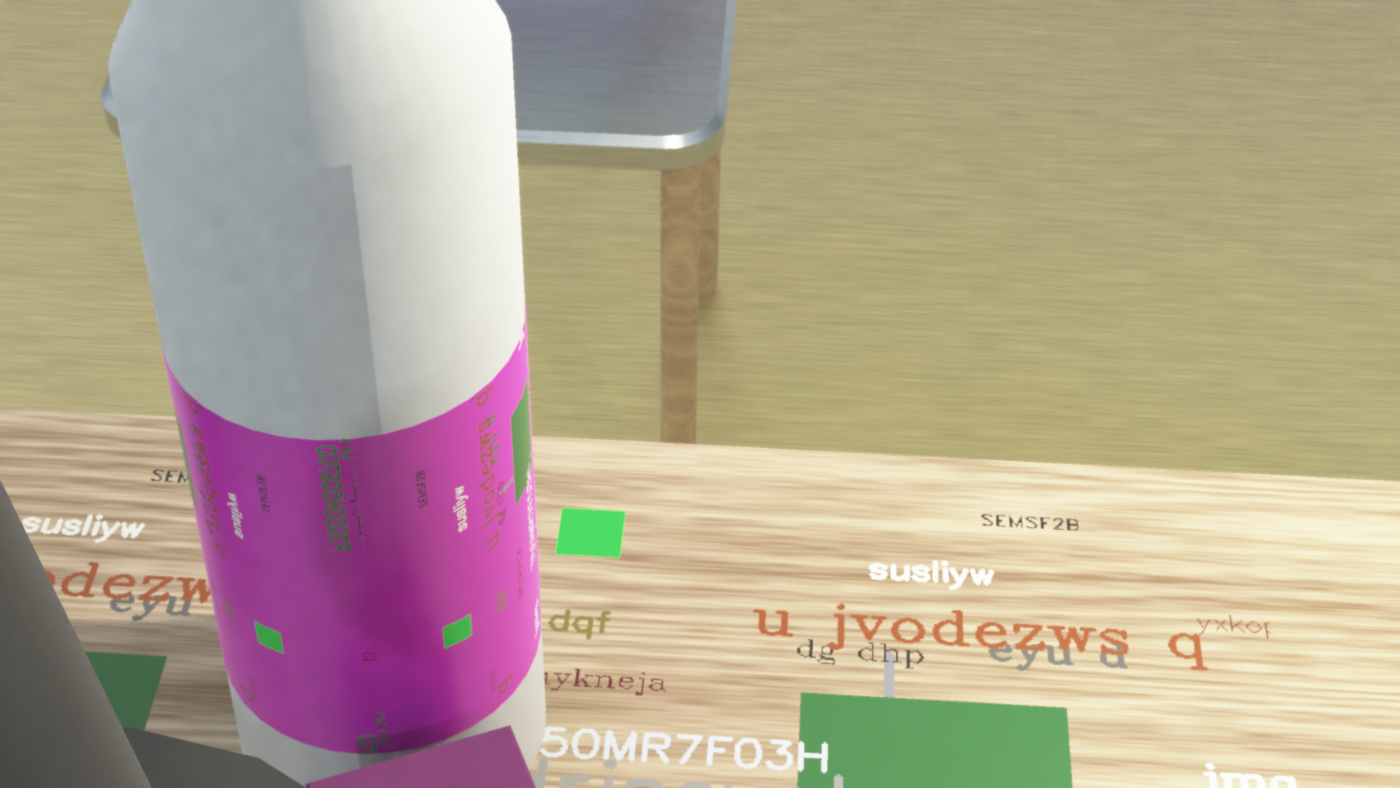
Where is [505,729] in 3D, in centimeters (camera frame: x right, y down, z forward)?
(-5.0, 8.7, 58.6)

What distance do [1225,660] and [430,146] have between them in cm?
32.2

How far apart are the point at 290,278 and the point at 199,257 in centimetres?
2.1

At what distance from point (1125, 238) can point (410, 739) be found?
1.71 metres

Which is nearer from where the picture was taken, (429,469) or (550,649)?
(429,469)

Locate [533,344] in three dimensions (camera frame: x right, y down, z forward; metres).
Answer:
(-0.153, -0.046, 2.085)

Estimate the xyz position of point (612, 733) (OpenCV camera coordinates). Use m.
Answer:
(-0.025, 0.098, 0.655)

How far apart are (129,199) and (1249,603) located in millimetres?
1725

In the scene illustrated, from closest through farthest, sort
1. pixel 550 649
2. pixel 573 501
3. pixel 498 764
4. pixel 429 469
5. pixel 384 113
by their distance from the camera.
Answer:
pixel 384 113 < pixel 429 469 < pixel 498 764 < pixel 550 649 < pixel 573 501

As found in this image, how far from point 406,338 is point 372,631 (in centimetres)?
9.5

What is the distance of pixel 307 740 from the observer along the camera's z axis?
598 mm

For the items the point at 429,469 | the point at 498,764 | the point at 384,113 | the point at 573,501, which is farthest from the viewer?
the point at 573,501

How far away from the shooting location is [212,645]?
0.68m

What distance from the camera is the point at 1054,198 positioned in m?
2.26

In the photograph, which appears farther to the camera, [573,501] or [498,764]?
[573,501]

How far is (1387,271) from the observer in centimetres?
218.0

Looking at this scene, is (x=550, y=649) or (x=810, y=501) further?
(x=810, y=501)

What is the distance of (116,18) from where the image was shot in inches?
97.27

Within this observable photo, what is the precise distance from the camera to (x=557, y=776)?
64.3 cm

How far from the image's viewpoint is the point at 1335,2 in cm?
252.6

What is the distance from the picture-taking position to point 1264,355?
2088 mm

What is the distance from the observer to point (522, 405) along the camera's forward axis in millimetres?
560

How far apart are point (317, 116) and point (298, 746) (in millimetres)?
206
